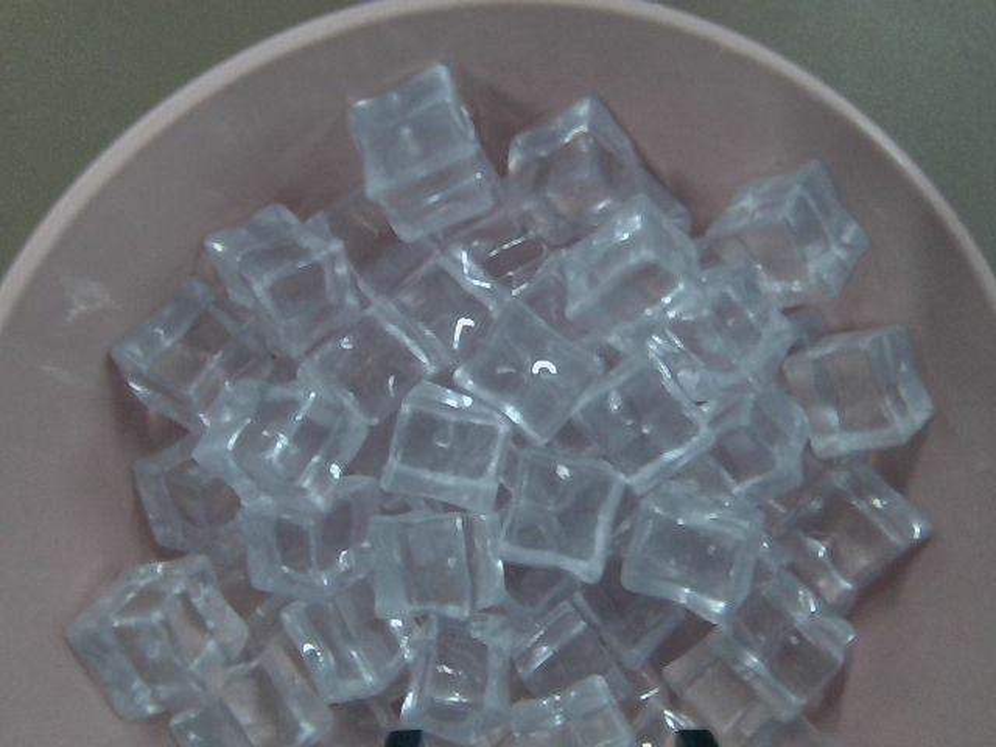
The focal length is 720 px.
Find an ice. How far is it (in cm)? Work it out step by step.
Pixel: (856, 382)
Endpoints: (839, 333), (878, 447)
Apparent span = √((878 − 839)² + (447 − 333)²) = 120 px
Physical span ≈ 2.7 cm
Distance = focal length × physical span ÷ apparent span = 720 × 2.7 ÷ 120 = 16.2 cm
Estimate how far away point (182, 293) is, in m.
0.146
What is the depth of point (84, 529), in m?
0.140
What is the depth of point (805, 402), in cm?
16.5
